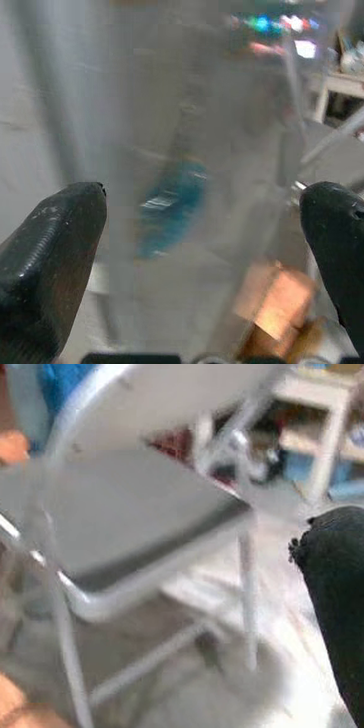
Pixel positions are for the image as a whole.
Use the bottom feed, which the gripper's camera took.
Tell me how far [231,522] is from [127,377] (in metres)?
0.38

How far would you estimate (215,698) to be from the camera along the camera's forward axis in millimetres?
1025

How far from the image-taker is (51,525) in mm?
629

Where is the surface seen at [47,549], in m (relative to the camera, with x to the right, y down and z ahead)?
(-0.174, 0.005, 0.643)

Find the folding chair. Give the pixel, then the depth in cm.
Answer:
(134, 487), 85.7 cm

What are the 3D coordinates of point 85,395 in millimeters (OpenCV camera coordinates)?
(-95, -150, 489)

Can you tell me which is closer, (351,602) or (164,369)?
(351,602)

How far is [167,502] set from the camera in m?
0.83

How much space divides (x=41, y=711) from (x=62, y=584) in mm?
211

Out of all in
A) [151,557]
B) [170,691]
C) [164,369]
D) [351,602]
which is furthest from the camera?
[170,691]

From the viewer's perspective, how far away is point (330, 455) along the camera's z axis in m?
1.58

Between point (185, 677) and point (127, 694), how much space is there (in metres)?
0.12

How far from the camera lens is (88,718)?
0.77 metres

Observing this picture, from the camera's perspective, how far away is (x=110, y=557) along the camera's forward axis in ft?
2.35

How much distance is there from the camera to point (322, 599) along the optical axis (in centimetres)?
9.8

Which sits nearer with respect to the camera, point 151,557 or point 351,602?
point 351,602

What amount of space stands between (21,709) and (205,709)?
0.39 metres

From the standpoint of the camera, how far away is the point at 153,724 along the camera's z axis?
37.71 inches
